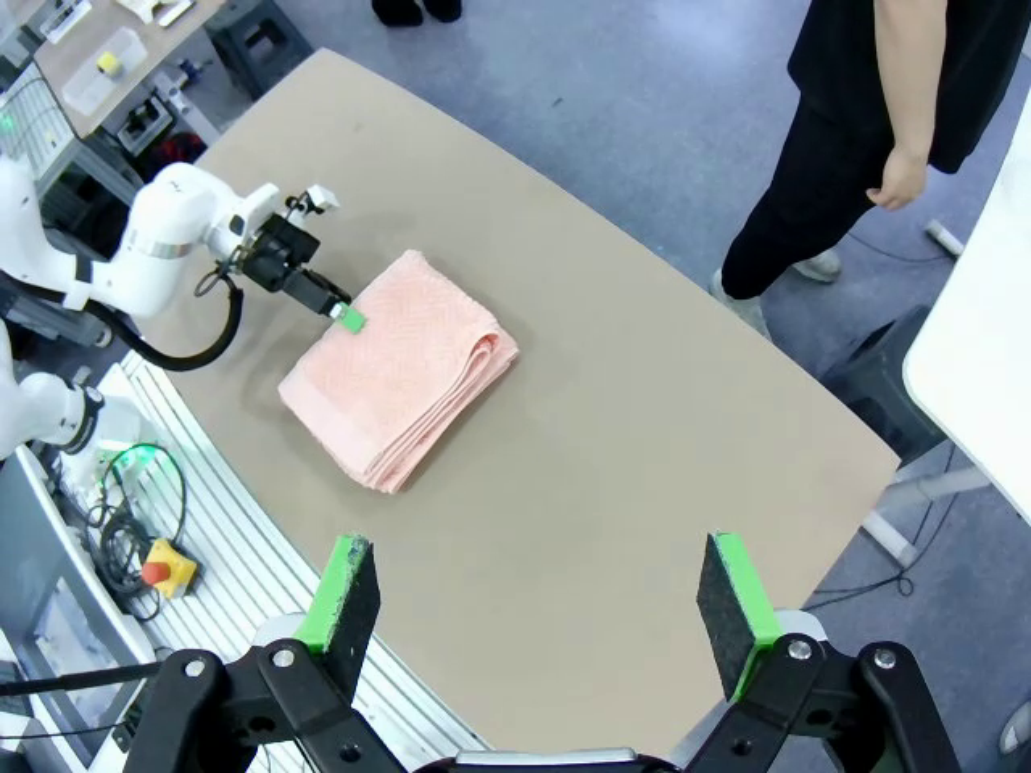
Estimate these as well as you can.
Would the pink towel at (377, 393) go between two walls 8 centimetres apart?

No

i need the depth for the pink towel at (377, 393)

68.1 centimetres

what length is the pink towel at (377, 393)

24.8 centimetres

